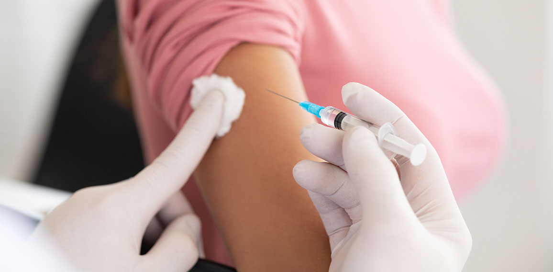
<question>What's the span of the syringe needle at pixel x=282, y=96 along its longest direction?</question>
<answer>Approx. 2.5 centimeters.</answer>
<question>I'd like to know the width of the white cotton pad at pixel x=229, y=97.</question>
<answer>Approx. 3.8 centimeters.</answer>
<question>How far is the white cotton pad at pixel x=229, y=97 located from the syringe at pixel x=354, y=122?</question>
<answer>Approx. 9.6 centimeters.</answer>
